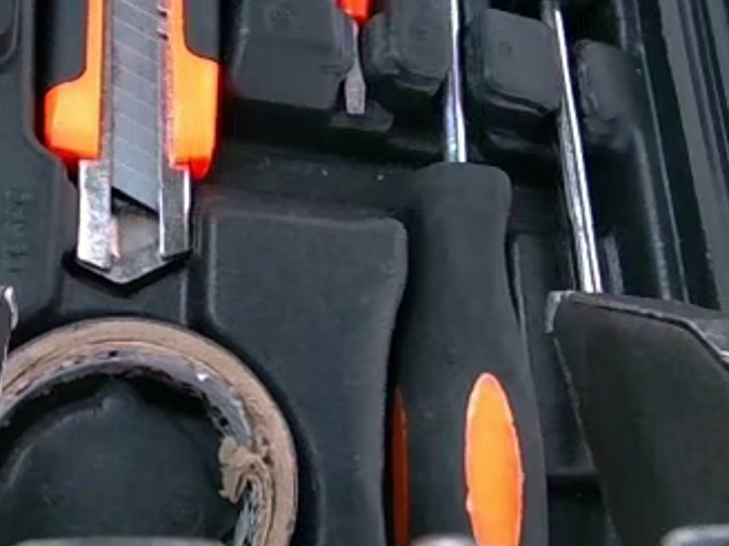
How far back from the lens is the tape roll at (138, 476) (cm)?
12.3cm
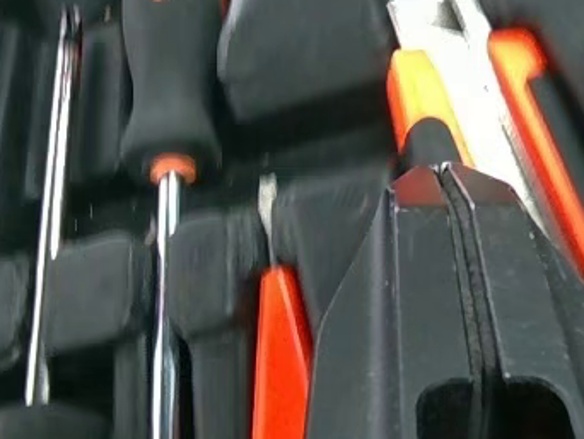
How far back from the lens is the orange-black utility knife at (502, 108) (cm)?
11.5cm
